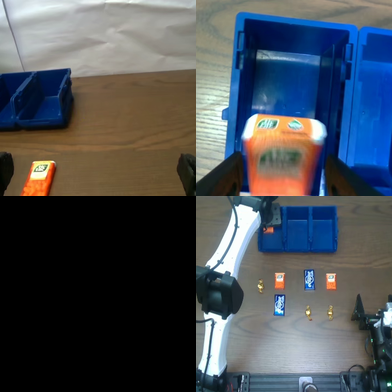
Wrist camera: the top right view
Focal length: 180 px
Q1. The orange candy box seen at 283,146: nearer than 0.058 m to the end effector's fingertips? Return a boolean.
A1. True

